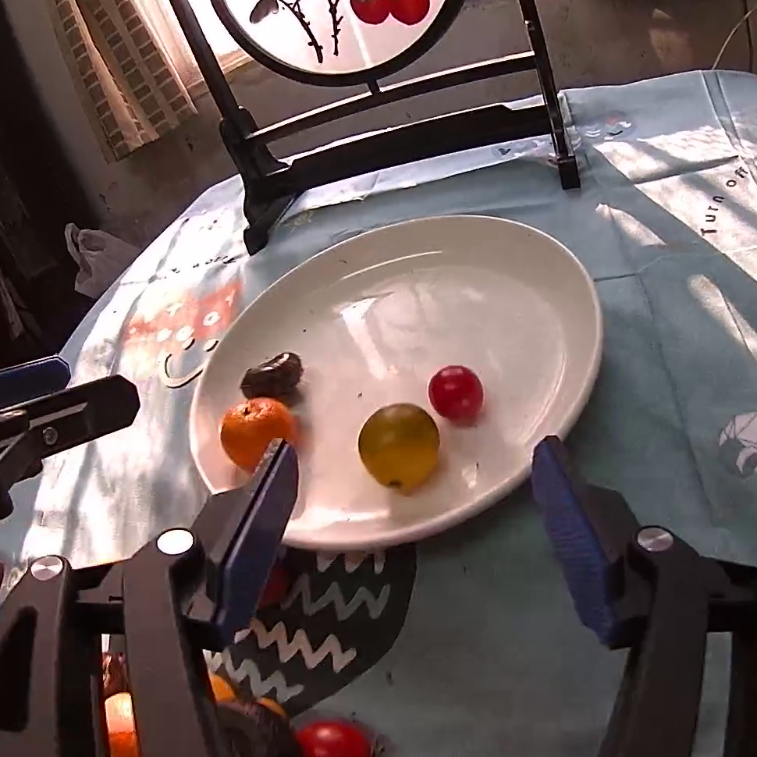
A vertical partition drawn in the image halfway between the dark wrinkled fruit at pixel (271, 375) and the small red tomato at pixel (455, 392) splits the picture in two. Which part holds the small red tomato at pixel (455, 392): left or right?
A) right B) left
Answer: A
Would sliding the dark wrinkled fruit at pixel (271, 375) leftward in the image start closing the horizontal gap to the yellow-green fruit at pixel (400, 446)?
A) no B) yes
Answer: A
